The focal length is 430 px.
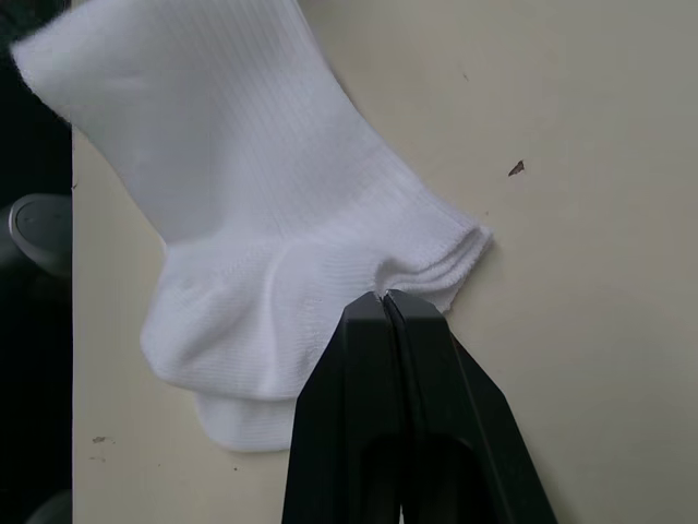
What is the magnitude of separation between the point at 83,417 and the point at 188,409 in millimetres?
40

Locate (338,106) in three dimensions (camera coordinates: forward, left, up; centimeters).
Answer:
(13.8, 0.3, 5.0)

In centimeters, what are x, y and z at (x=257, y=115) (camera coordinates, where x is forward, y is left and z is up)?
(14.0, 2.9, 4.8)

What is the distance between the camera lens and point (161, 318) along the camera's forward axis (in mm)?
122

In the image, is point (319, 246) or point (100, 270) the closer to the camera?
point (319, 246)

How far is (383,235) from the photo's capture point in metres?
0.118

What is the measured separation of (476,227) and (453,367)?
0.194 ft

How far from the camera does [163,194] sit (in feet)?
0.470

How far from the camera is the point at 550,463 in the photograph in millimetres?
101

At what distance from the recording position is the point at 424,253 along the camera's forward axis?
0.111 metres

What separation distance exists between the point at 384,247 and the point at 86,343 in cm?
11.3

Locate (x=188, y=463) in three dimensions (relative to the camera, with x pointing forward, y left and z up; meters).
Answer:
(0.123, 0.046, -0.059)

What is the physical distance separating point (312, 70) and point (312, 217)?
0.052m

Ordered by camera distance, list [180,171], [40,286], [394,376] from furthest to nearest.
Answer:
[40,286], [180,171], [394,376]

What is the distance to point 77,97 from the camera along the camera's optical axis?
13.4 centimetres

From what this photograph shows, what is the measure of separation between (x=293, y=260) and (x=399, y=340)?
0.058 meters

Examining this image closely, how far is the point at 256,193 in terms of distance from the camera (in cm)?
13.6

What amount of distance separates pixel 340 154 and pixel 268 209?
2.8 cm

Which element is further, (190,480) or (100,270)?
(100,270)

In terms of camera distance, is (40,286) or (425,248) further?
(40,286)

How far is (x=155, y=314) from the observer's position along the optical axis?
0.408 feet

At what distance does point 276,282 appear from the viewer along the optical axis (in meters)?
0.121

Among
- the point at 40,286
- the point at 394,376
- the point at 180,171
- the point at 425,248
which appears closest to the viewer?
the point at 394,376
